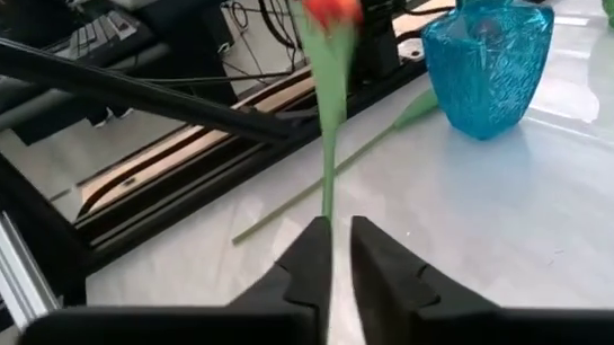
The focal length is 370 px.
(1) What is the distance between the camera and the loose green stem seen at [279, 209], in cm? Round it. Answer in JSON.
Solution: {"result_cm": 31}
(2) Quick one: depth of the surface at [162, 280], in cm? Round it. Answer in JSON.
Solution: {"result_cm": 29}
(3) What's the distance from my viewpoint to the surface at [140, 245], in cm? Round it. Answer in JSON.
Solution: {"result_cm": 33}
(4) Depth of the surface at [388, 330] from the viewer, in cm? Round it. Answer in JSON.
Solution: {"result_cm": 7}
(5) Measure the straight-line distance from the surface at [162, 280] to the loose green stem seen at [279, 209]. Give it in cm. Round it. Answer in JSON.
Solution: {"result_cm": 11}
